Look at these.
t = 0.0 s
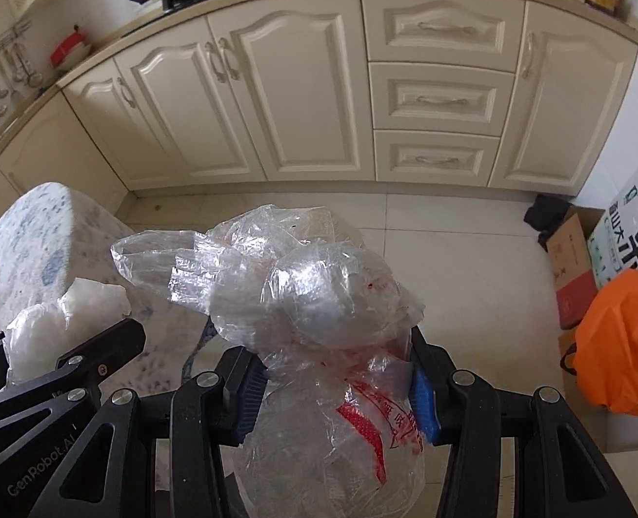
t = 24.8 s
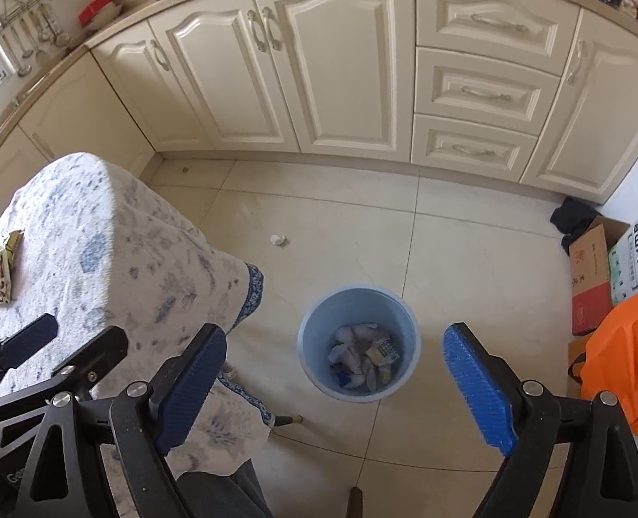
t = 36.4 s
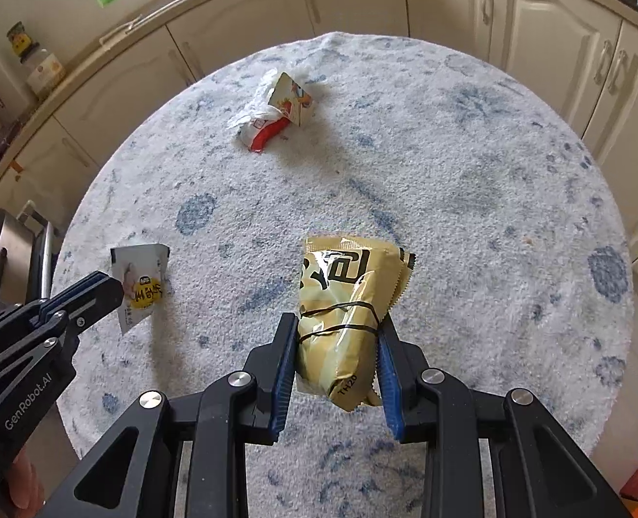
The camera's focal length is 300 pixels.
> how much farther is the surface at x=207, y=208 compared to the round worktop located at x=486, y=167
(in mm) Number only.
43
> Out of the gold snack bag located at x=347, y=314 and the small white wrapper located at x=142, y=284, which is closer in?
gold snack bag
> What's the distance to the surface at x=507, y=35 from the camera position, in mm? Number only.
571
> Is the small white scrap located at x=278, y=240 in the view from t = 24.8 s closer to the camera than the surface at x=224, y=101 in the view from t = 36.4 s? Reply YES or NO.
NO
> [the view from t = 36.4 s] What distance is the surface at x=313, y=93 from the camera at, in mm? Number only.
258
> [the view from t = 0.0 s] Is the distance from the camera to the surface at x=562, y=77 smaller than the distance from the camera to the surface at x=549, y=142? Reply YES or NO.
YES
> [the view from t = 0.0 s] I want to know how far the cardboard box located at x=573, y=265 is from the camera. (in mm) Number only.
639
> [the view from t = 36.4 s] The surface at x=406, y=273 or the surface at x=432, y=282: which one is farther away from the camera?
surface at x=432, y=282
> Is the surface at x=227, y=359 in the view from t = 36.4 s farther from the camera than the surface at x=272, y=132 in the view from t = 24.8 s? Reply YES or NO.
NO
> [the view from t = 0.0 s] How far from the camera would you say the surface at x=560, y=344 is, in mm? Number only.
656
